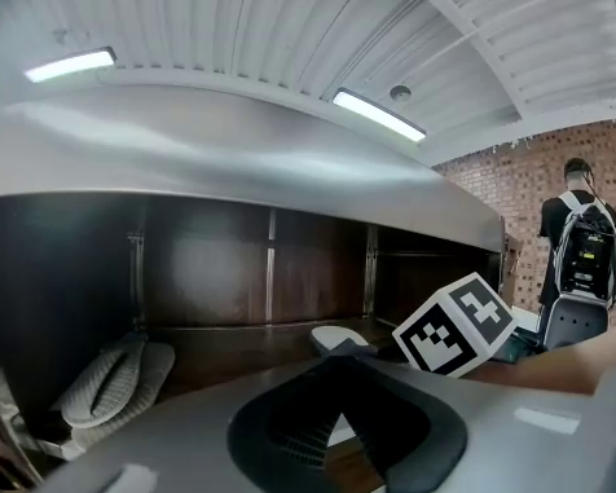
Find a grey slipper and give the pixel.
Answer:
[109, 384]

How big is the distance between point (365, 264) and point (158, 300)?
0.653 metres

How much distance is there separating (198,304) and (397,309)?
581mm

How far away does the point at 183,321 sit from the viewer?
1.537 feet

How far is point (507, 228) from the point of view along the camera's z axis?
148.7 centimetres

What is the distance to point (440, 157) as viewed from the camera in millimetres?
2383

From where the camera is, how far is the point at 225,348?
373 mm

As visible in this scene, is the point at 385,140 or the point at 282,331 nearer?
the point at 282,331

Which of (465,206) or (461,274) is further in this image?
(461,274)

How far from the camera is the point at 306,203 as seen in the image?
0.461 feet

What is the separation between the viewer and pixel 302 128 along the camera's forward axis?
135 mm

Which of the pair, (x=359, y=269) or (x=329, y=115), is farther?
(x=329, y=115)

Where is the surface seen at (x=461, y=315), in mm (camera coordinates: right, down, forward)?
(112, 50, 111)

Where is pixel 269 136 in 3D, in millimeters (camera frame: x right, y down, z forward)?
(-28, -76, 128)

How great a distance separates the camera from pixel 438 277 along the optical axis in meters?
0.428

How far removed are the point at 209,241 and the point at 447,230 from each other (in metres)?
0.527

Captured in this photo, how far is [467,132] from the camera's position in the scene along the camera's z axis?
1943mm

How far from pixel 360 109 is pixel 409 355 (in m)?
2.231
